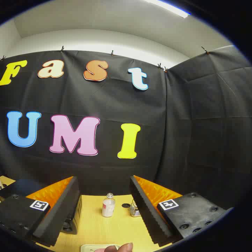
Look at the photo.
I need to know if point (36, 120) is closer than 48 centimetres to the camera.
No

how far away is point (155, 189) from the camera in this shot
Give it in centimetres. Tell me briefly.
Looking through the camera, point (155, 189) is about 10.0 centimetres away.

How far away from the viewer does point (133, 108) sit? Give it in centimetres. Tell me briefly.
The distance between the lens and point (133, 108) is 87.8 centimetres.

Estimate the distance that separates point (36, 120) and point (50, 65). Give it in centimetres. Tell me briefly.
The segment joining point (36, 120) and point (50, 65) has a length of 54.5 centimetres.

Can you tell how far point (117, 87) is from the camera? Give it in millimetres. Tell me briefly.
Looking through the camera, point (117, 87) is about 837 millimetres away.

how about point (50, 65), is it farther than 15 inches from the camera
Yes

